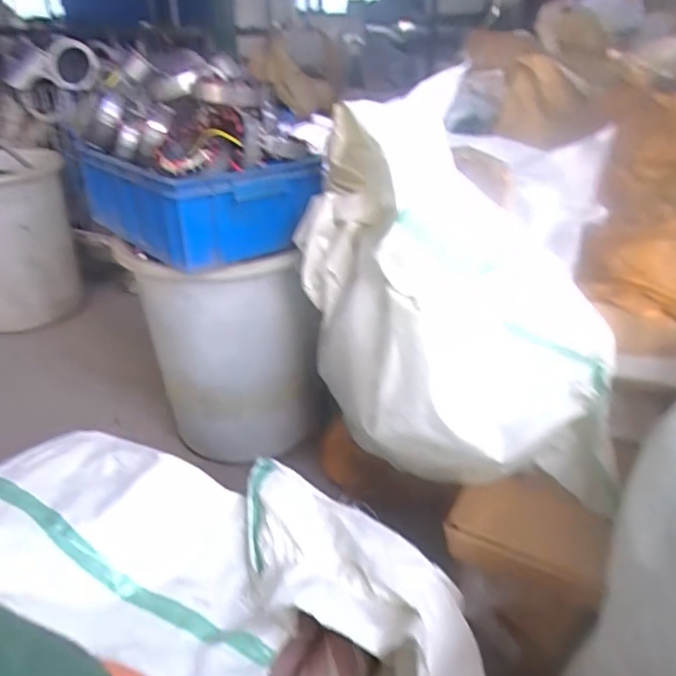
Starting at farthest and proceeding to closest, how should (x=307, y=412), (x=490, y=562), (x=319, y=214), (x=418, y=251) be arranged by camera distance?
(x=307, y=412)
(x=319, y=214)
(x=418, y=251)
(x=490, y=562)

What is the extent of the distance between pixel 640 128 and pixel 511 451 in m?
1.102

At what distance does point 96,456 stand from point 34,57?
129.8cm

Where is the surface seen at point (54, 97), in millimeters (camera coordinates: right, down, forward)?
(-825, -699, 1570)

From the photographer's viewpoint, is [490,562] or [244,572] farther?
[244,572]

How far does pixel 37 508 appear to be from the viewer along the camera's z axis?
27.83 inches

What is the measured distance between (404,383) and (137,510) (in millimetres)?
406

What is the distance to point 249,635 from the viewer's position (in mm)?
658

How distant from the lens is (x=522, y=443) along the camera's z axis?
2.093ft

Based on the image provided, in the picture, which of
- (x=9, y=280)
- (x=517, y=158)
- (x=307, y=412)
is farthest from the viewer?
(x=9, y=280)

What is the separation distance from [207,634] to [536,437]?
1.524ft

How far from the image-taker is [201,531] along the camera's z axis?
0.747 meters

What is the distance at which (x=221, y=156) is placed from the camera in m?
0.780

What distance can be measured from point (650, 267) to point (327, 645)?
120.8 centimetres

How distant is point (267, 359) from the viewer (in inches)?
39.66

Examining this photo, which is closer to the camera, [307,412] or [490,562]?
[490,562]

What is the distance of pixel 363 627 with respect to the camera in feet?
1.875

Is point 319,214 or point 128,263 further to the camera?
point 128,263

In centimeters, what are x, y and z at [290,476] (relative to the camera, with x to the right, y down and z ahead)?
(-6.8, 19.8, 77.1)

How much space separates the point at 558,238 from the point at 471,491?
721 mm

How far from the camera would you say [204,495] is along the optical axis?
0.768m

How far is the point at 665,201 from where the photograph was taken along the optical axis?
1.393 meters

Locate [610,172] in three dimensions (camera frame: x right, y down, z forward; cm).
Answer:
(70.1, -42.5, 138.8)
